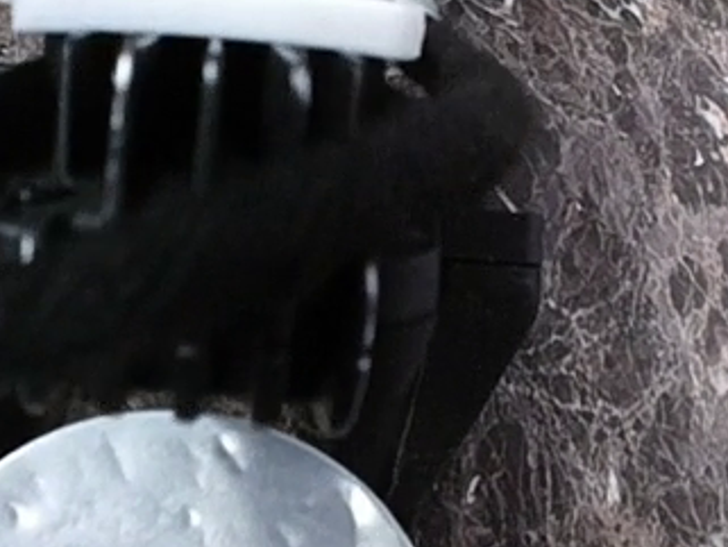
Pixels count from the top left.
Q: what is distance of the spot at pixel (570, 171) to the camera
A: 0.227 m.
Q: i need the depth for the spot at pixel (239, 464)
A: 0.111 m.
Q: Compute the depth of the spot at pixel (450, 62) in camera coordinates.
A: 0.067 m.
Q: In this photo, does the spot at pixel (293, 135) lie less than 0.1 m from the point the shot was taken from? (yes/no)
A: Yes.
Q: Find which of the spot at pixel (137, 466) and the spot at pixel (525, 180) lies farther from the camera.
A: The spot at pixel (525, 180).
